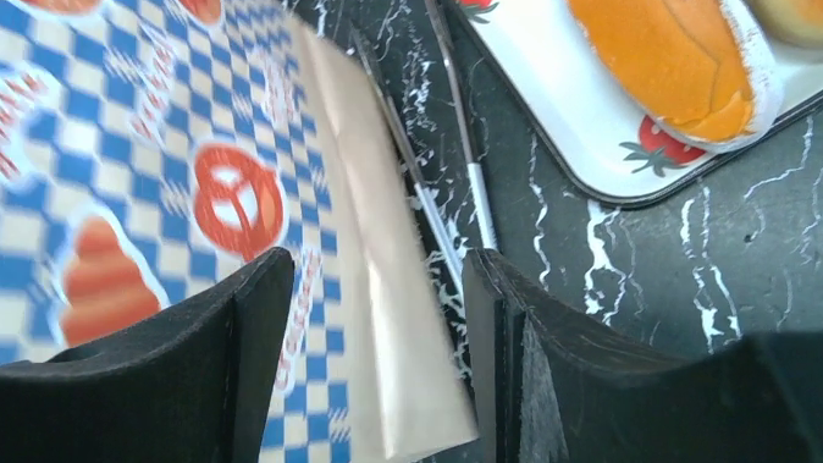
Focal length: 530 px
### If only the long orange loaf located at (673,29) can be moved, which way, right or left, should it go in the camera image to line up with the gripper?
A) left B) right
A

### As the camera sees it, are both 'the gripper isn't left of the long orange loaf' and 'the long orange loaf isn't right of the gripper' true?
A) no B) yes
A

### If the left and right halves of the photo were swapped, would the part of the strawberry-print tray located at (630,164) end up in the right half?
A) no B) yes
A

